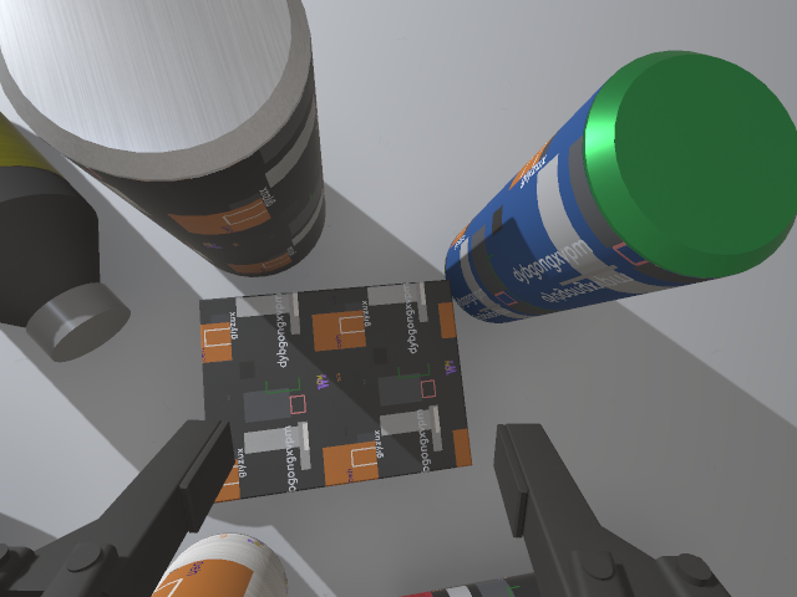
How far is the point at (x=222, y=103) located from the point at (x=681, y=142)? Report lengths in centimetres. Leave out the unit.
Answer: 9.7
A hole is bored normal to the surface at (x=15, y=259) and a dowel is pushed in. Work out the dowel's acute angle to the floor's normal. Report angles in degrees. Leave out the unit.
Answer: 37
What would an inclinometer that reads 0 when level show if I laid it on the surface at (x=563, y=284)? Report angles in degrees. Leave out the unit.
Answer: 90
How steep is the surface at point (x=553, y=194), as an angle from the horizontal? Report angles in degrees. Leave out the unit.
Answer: 90
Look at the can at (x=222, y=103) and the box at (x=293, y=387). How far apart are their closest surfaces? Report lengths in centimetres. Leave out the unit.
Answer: 1.3
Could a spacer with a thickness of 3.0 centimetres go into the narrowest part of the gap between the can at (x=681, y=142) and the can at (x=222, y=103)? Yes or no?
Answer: Yes.
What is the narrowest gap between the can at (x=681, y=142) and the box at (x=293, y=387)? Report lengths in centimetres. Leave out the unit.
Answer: 0.6
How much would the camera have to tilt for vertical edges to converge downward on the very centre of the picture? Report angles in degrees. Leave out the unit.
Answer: 11
